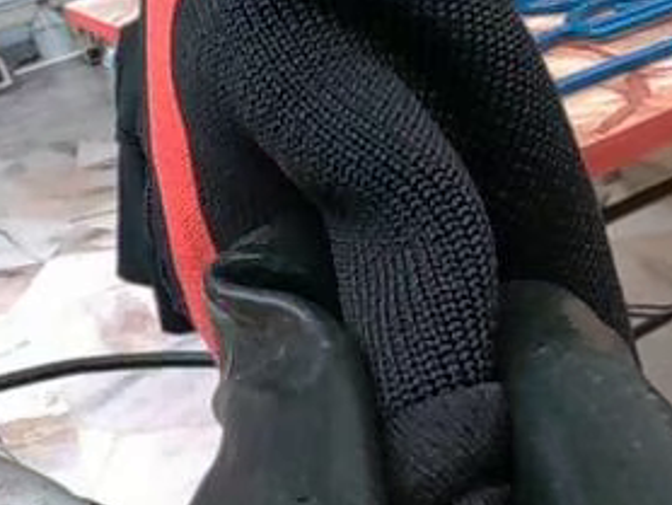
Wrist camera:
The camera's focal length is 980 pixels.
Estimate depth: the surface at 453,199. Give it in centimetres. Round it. Estimated at 8 cm.
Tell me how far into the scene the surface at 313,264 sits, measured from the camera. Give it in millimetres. About 87 mm from the camera.
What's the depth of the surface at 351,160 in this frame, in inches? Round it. Close to 3 in.
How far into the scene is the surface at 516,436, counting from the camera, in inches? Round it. Its depth is about 3 in.
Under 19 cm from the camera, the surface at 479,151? yes
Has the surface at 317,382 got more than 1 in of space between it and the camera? yes
